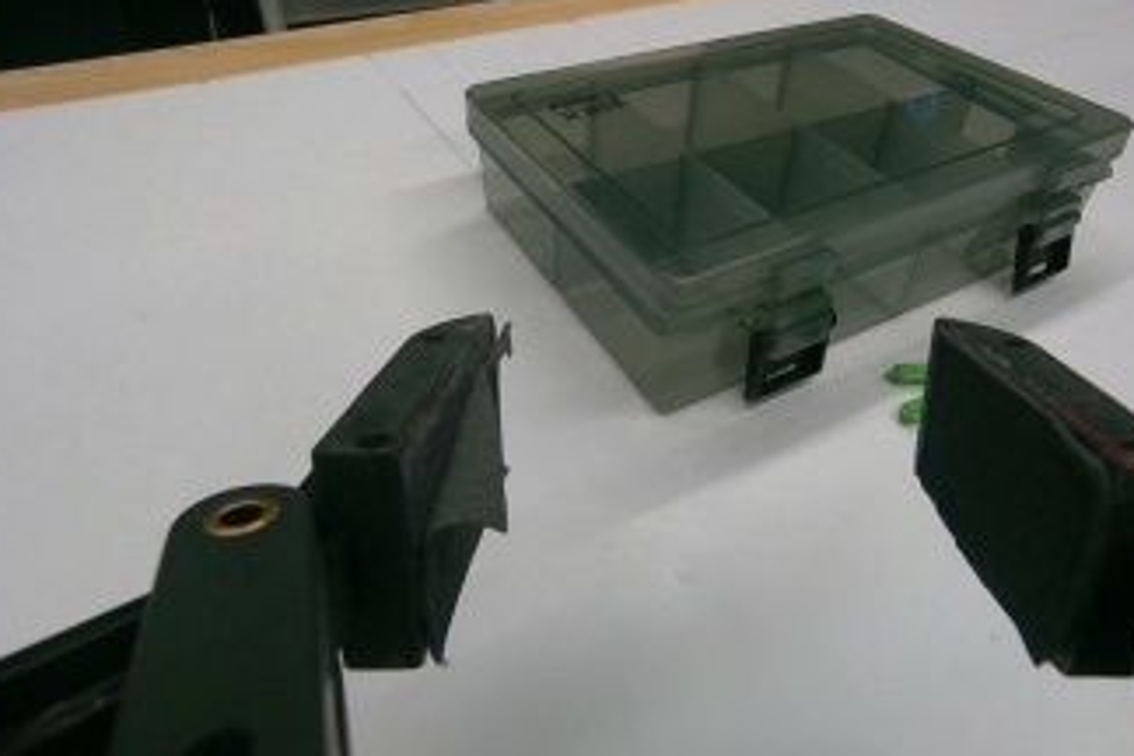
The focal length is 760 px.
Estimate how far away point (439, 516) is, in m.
0.08
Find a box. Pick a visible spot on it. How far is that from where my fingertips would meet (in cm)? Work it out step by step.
Where the fingertips would meet: pixel (702, 386), depth ≈ 11.4 cm
Box: pixel (922, 194), depth ≈ 22.6 cm
Ahead = object depth - fingertip depth = 22.6 - 11.4 = 11.2 cm
Right of the fingertips ≈ 7.5 cm
Down from the fingertips ≈ -5.0 cm
Straight-line distance = sqrt(ahead^2 + right^2 + down^2) = sqrt(11.2^2 + 7.5^2 + (-5.0)^2) = 14.4 cm
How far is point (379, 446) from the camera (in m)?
0.07
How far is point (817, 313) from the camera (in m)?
0.21
